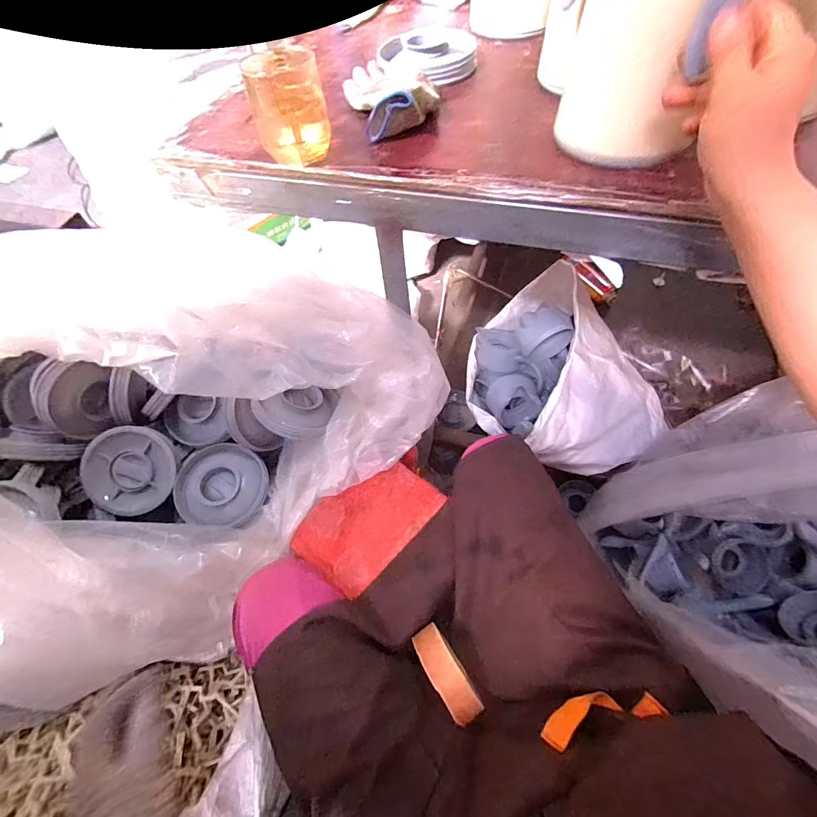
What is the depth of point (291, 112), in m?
0.365
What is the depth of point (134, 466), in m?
0.585
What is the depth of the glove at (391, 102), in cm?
45.8
